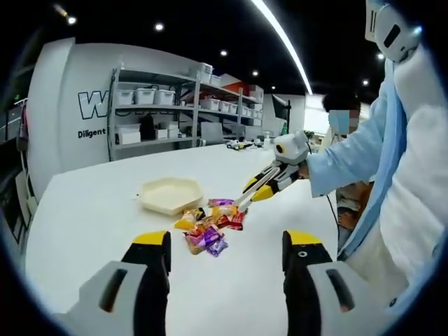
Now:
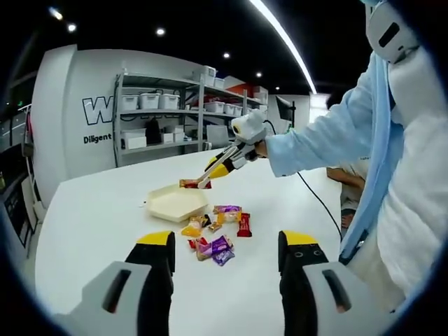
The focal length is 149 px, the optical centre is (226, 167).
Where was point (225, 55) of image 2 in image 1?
[223, 53]
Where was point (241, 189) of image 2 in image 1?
[236, 183]
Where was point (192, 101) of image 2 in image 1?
[187, 98]
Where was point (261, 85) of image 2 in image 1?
[257, 84]
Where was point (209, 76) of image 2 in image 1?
[205, 73]
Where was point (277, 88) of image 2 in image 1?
[273, 87]
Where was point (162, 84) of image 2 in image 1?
[158, 79]
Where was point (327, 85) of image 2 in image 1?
[323, 85]
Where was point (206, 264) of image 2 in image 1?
[200, 257]
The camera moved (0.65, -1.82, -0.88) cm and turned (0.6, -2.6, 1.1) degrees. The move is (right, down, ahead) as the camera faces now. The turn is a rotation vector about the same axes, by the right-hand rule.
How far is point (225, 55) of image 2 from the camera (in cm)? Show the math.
In image 1: (223, 53)
Lens distortion: too large to triangulate
Depth by eye ~ 297.4 cm
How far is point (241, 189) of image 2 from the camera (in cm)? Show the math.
In image 1: (236, 183)
Lens distortion: small
Corrected for the turn = (236, 183) rotated by (-0.6, 2.6, -1.1) degrees = (243, 184)
Parallax in y = 184 - 189 = -5 px, too small to triangulate
Depth by eye ~ 62.3 cm
